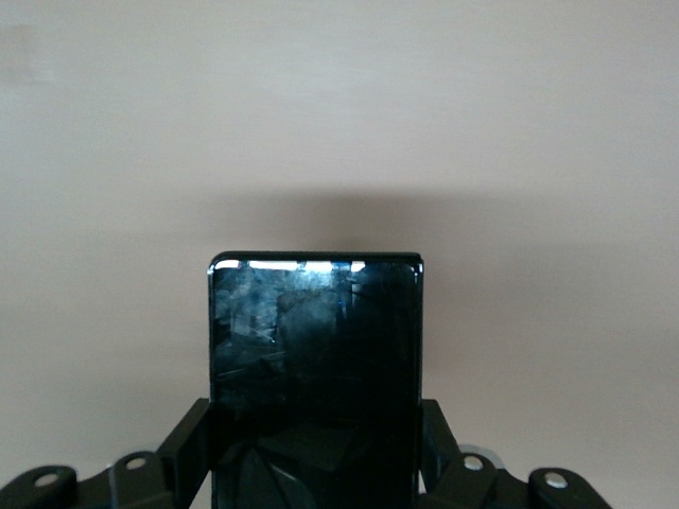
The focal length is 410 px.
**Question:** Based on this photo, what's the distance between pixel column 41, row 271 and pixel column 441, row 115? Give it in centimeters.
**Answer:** Estimated: 26.3 centimeters.

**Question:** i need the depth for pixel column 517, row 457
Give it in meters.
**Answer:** 0.283 meters, roughly.

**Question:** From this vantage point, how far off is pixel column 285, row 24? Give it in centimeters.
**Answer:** 21.6 centimeters.

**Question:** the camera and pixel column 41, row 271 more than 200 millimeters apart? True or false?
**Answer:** true

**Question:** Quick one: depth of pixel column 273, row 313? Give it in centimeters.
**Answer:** Estimated at 13.3 centimeters.

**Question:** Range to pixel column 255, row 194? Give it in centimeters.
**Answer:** Around 24.1 centimeters.

